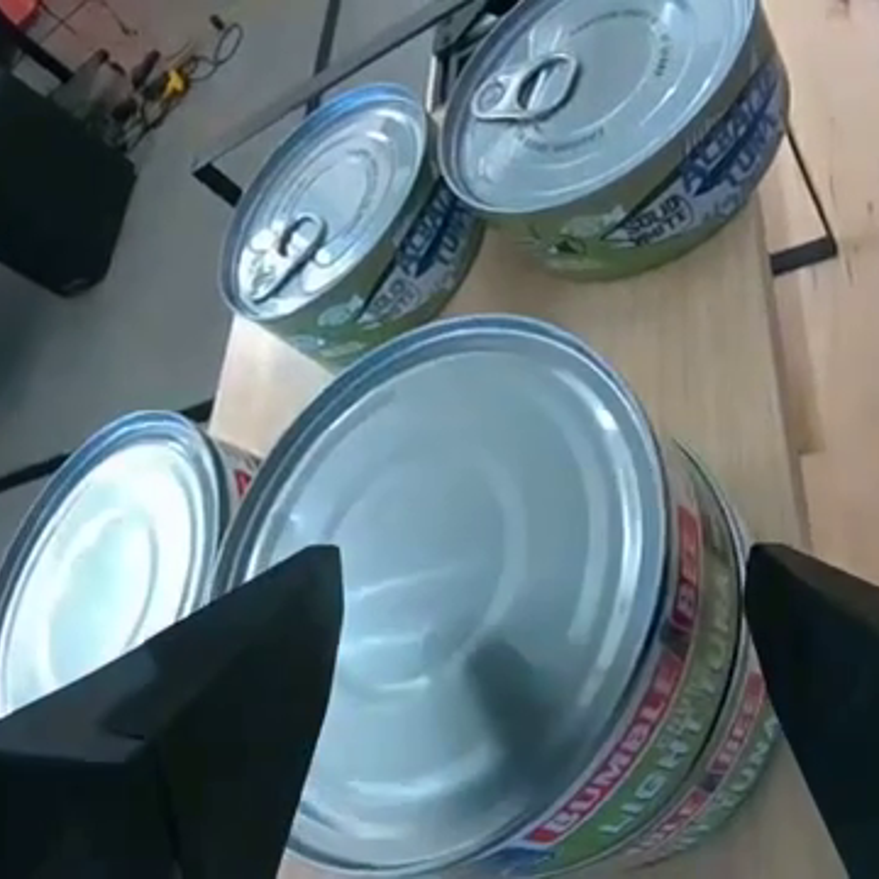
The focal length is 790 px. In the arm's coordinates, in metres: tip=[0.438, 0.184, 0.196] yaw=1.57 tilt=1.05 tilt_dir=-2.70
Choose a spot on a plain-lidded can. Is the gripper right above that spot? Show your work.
Plain-lidded can: at (455, 550)
Spot straight below the gripper: (554, 584)
Offset right in the image ~ -0.013 m
Offset up in the image ~ 0.007 m
Image right, in the arm's axes = (cos(yaw), sin(yaw)) = (cos(1.57), sin(1.57)) = (0.001, 1.000)
Image up, in the arm's axes = (-sin(yaw), cos(yaw)) = (-1.000, 0.001)
Move = offset right * image right + offset up * image up = -0.013 * (0.001, 1.000) + 0.007 * (-1.000, 0.001) = (-0.007, -0.013) m
New position = tip + move = (0.438, 0.184) + (-0.007, -0.013) = (0.431, 0.171) m
Distance to move = sqrt((-0.007)**2 + (-0.013)**2) = 0.015 m
Lined up (within 0.02 m)? 0.015 < 0.02, so yes
